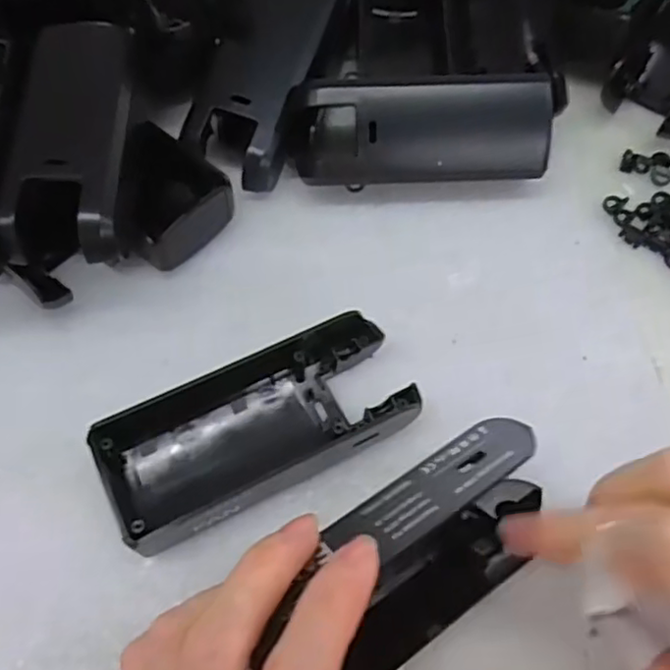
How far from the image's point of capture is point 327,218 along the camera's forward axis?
0.953 ft

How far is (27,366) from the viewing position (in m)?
0.254

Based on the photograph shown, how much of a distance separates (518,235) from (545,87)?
62 millimetres

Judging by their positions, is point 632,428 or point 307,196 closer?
point 632,428

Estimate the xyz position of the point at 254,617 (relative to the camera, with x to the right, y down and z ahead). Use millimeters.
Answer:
(-20, 70, 159)

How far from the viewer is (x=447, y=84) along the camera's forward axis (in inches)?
10.52

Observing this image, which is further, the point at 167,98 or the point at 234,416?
the point at 167,98

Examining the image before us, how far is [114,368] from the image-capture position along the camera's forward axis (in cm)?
25.5

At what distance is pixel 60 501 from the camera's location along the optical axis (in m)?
0.228

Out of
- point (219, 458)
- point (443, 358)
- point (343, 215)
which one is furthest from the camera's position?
point (343, 215)

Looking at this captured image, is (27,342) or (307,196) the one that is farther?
(307,196)

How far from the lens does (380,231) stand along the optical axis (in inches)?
11.29

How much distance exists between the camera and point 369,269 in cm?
27.7

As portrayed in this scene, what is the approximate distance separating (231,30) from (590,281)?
0.632ft

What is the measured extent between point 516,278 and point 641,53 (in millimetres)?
138

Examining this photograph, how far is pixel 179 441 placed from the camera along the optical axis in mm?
236

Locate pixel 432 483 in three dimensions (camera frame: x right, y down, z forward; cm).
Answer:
(2.9, 4.5, 19.3)

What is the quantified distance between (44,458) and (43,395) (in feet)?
0.082

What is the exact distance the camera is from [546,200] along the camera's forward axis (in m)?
0.297

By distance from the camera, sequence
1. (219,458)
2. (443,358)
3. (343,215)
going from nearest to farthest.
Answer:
(219,458) → (443,358) → (343,215)

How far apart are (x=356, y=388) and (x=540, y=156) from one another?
0.428ft

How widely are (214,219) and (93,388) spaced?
0.274ft

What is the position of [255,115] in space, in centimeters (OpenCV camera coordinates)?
(-3.4, -9.4, 27.7)
